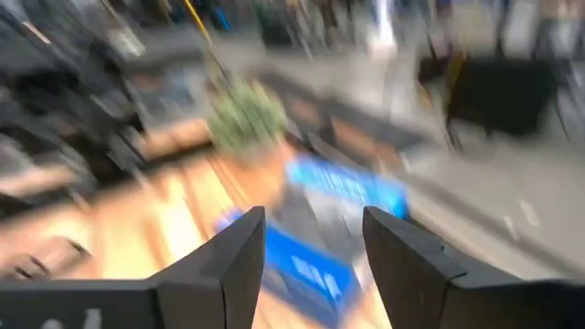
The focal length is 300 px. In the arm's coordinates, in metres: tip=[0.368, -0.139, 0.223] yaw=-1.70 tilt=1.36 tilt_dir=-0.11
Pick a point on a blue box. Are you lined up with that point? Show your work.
Blue box: pixel (317, 275)
Going straight down, the gripper lands: below the image
Error right in the image ≈ -0.001 m
Error up in the image ≈ 0.105 m
Image right, in the arm's axes = (cos(yaw), sin(yaw)) = (cos(-1.70), sin(-1.70)) = (-0.129, -0.992)
Image up, in the arm's axes = (-sin(yaw), cos(yaw)) = (0.992, -0.129)
Move = error right × image right + error up × image up = -0.001 × (-0.129, -0.992) + 0.105 × (0.992, -0.129) = (0.104, -0.013) m
Target = tip + move = (0.368, -0.139) + (0.104, -0.013) = (0.472, -0.152) m
Length of the move = √(0.104² + (-0.013)²) = 0.105 m
Lined up (within 0.02 m)? 0.105 ≥ 0.02, so no
